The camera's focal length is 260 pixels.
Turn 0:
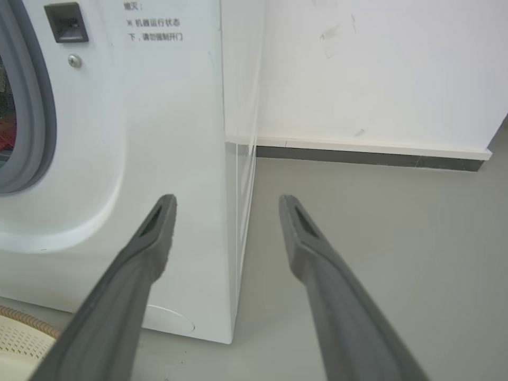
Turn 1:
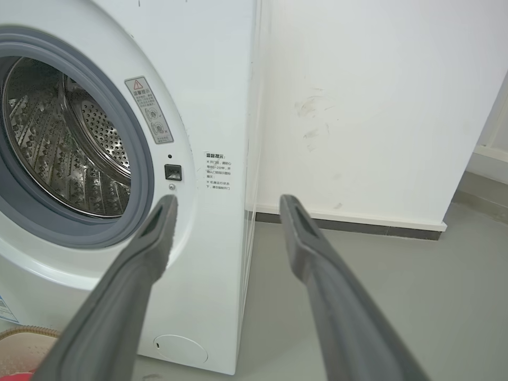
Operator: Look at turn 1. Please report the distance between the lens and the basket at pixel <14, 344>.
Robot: about 17.4 inches
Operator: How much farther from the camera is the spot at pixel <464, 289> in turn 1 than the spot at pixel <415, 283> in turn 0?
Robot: 10.4 inches
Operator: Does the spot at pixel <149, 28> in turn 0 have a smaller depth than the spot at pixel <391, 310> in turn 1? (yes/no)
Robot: yes
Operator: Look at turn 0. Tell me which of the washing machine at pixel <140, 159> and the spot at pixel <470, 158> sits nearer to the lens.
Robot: the washing machine at pixel <140, 159>
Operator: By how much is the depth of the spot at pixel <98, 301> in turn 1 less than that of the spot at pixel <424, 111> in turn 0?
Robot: 26.6 inches
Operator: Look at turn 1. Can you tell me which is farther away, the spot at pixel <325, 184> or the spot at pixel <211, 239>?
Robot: the spot at pixel <325, 184>
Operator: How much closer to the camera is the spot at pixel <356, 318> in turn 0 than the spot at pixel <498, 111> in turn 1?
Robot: 43.3 inches
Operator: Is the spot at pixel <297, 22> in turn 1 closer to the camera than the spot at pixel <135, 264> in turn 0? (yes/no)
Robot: no
